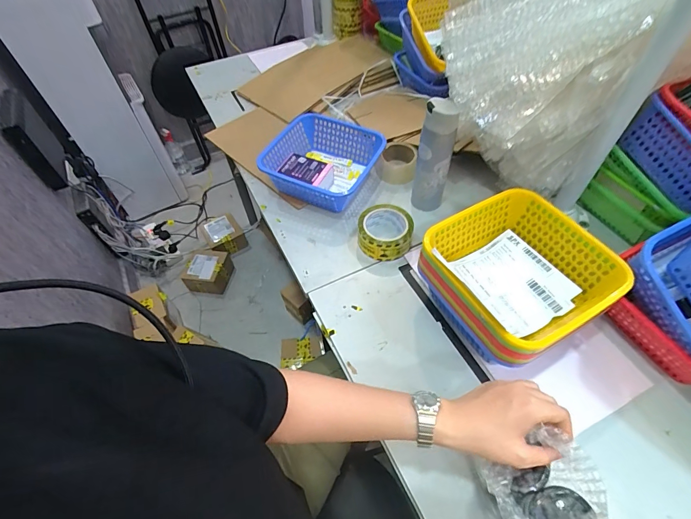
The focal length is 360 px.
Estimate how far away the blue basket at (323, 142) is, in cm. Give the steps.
Opposite edges: (272, 140), (366, 178)
Real size ≈ 22.5 cm
Apparent size = sqrt((366 - 272)^2 + (178 - 140)^2) = 101 px
Depth = focal length * real size / apparent size = 360 * 22.5 / 101 = 80.2 cm
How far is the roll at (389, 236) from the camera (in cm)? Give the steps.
Opposite edges: (385, 204), (385, 261)
Real size ≈ 11.2 cm
Apparent size = 261 - 204 = 57 px
Depth = focal length * real size / apparent size = 360 * 11.2 / 57 = 70.7 cm
